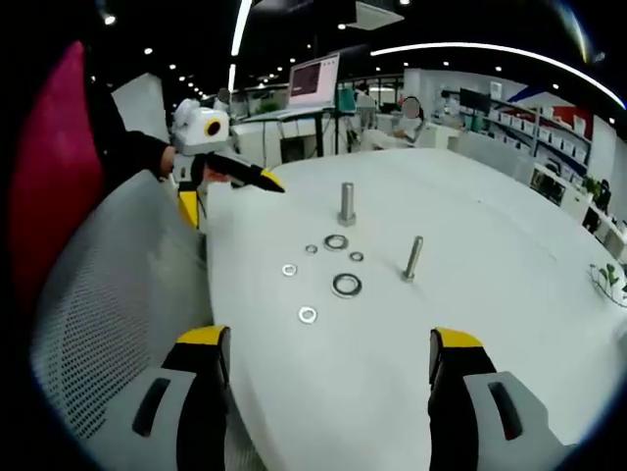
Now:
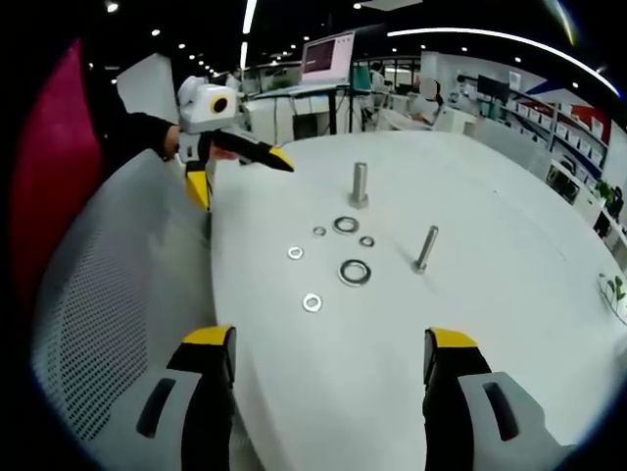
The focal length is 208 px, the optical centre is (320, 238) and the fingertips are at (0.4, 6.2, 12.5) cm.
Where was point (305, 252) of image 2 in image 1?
[298, 269]
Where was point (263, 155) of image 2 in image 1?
[255, 177]
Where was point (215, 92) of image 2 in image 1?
[208, 115]
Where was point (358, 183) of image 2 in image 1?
[345, 203]
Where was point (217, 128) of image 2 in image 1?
[211, 150]
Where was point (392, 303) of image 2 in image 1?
[383, 312]
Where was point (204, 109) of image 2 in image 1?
[198, 132]
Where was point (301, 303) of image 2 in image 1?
[297, 315]
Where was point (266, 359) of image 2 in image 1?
[264, 371]
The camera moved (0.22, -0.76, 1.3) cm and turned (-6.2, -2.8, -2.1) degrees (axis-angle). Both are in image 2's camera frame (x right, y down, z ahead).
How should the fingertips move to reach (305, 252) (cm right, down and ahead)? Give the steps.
In image 1: (298, 269)
Lens distortion: small
Without the rotation = (298, 269) rotated by (6.2, 2.8, 2.1) degrees = (308, 246)
Shift in y = 246 − 252 = -6 px, too small to triangulate
Estimated depth ≈ 24.8 cm
Right of the camera = (x − centre x) × depth ÷ focal length = (305 − 320) × 24.8 ÷ 208 = -1.8 cm
Down from the camera = (y − centre y) × depth ÷ focal length = (252 − 238) × 24.8 ÷ 208 = 1.7 cm
Offset = (right, down, depth) − fingertips = (-1.8, 1.7, 24.8) − (0.4, 6.2, 12.5) = (-2.2, -4.5, 12.3) cm
Would the fingertips close on that exact spot? no
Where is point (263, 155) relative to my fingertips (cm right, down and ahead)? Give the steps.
In image 1: (255, 177)
Lens distortion: small
Without the rotation = (255, 177) rotated by (6.2, 2.8, 2.1) degrees = (266, 150)
Shift in y = 150 − 155 = -5 px, too small to triangulate
Estimated depth ≈ 28.4 cm
Right of the camera ≈ -8.6 cm
Down from the camera ≈ -12.3 cm
Offset = (right, down, depth) − fingertips = (-8.6, -12.3, 28.4) − (0.4, 6.2, 12.5) = (-9.0, -18.5, 15.9) cm
Would the fingertips close on that exact spot? no
